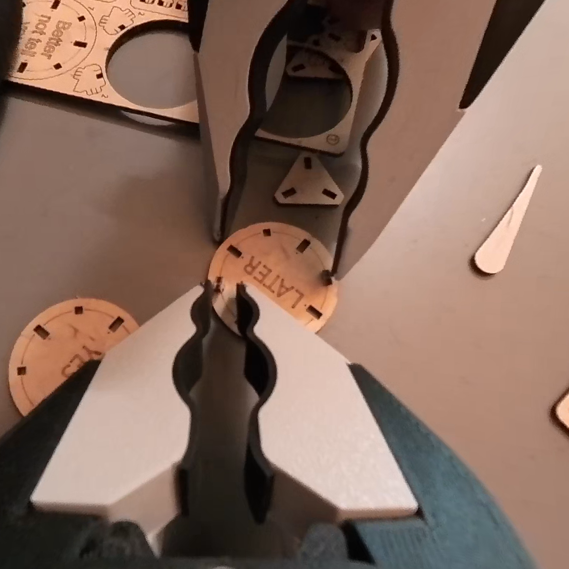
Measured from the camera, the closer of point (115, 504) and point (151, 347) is point (115, 504).
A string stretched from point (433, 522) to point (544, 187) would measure 0.18 meters.
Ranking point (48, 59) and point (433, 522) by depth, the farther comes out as point (48, 59).
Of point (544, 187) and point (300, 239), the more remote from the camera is point (544, 187).
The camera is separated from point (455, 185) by 0.19 meters.
